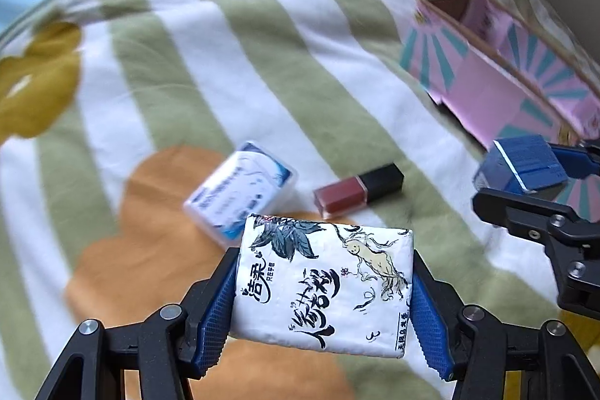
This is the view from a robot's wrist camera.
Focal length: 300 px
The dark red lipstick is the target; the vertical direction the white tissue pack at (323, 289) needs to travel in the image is up.
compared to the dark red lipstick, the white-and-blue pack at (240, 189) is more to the left in this shot.
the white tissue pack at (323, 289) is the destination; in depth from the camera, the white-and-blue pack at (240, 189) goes closer
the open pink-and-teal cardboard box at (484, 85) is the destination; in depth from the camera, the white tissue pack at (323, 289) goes farther
